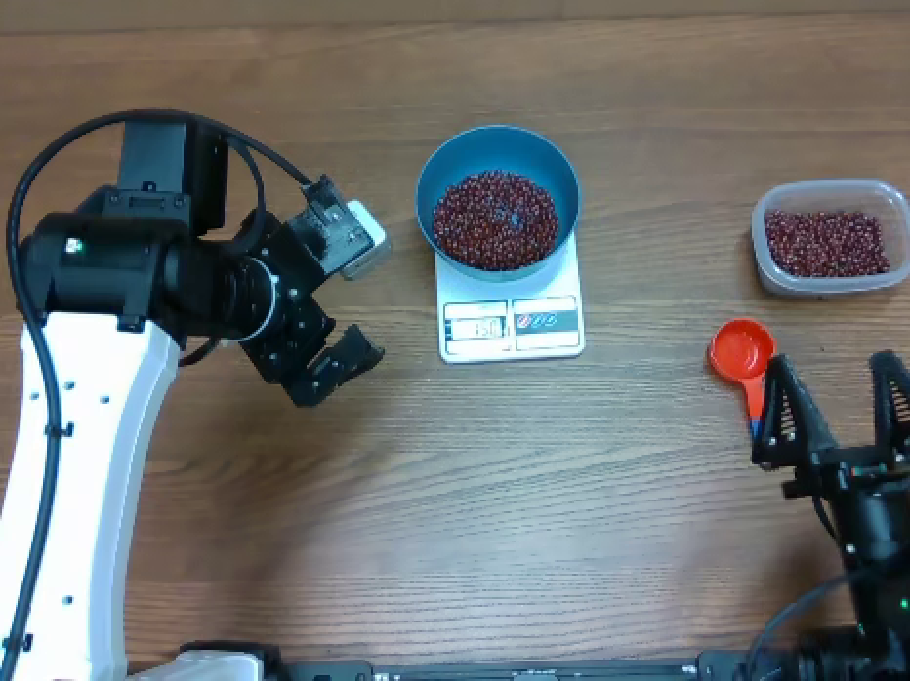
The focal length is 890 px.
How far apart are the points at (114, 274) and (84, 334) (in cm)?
3.3
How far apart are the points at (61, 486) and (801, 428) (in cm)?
46.2
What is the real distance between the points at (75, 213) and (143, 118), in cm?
8.2
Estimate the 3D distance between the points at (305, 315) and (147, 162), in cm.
14.3
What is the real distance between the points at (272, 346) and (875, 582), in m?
0.444
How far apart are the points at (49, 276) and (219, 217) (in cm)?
12.6
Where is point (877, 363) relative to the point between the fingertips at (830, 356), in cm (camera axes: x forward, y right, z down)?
1.8, 4.4, 0.7
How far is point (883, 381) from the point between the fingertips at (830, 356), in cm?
5.3
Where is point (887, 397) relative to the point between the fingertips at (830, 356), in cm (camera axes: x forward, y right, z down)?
1.7, 5.1, 3.3
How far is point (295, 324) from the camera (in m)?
0.601
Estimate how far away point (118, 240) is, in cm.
44.6
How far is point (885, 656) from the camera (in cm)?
59.0
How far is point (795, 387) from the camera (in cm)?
63.9
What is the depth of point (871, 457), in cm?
61.9
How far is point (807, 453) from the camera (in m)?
0.606
